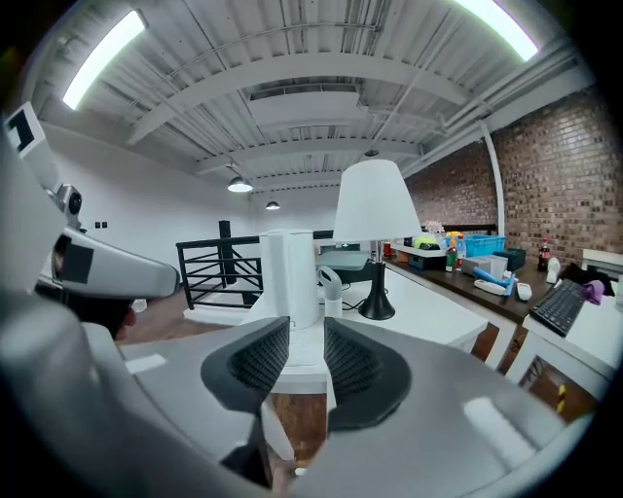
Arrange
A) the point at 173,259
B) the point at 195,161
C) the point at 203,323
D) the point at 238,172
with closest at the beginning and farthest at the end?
1. the point at 203,323
2. the point at 173,259
3. the point at 195,161
4. the point at 238,172

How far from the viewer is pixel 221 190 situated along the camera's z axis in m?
3.757

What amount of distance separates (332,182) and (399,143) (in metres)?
2.265

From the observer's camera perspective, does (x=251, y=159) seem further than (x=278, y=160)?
No

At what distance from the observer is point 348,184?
30.8 cm

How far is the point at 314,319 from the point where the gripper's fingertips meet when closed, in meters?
0.258

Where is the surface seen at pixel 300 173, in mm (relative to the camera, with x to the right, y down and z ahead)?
(-285, -2274, 4358)

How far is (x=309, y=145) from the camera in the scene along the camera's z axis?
2.690m

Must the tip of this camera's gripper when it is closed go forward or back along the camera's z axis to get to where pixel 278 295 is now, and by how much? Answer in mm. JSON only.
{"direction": "forward", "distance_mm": 131}

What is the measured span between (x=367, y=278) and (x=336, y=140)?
3.145 metres

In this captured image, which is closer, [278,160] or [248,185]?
[248,185]

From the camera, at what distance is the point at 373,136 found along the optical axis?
2.567 m

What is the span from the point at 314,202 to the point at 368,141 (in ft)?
7.989

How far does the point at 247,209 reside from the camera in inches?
205.23

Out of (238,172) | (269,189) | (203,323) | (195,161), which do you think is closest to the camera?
(203,323)

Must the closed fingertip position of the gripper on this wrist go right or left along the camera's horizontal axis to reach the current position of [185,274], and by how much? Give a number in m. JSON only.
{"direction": "left", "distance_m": 1.500}

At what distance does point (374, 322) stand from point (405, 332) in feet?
0.249

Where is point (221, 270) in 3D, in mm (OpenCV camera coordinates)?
(-1491, 430, 2264)

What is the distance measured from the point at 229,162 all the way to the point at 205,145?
709 millimetres

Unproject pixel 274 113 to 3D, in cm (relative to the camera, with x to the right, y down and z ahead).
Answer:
(-47.6, -178.9, 155.8)

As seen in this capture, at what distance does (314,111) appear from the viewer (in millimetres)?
1589

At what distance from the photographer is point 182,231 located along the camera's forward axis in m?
2.527

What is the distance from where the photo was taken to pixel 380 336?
72mm

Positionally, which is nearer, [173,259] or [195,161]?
[173,259]

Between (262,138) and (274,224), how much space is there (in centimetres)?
264.8

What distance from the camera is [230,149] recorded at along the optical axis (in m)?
2.642

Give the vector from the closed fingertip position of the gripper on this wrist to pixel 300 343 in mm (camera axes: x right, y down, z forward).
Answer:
(-11, 144, 156)
